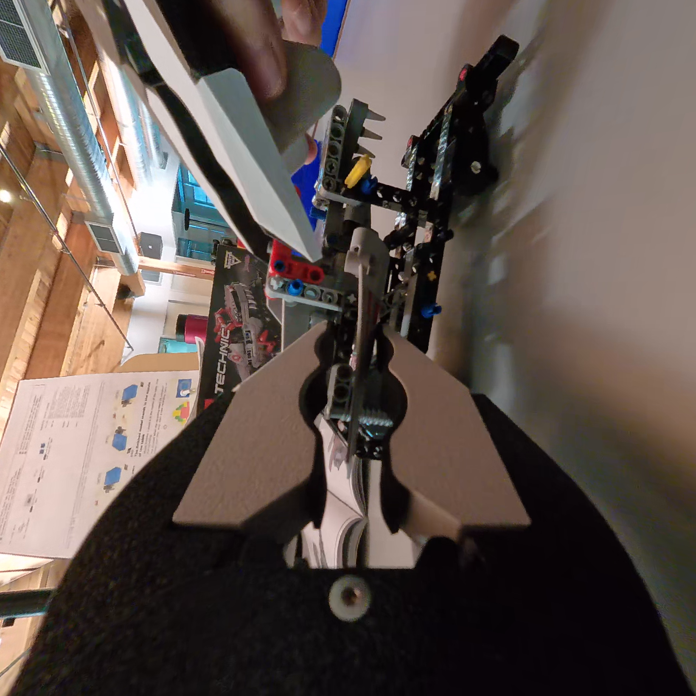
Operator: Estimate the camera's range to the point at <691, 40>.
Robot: Maybe 0.090 meters.
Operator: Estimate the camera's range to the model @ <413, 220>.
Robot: Maybe 0.163 meters.
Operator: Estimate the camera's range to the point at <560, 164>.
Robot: Maybe 0.124 meters.
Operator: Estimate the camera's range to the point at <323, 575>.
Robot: Maybe 0.051 meters.
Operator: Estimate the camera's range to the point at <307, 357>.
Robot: Maybe 0.110 meters.
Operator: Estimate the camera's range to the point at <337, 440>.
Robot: Maybe 0.298 meters.
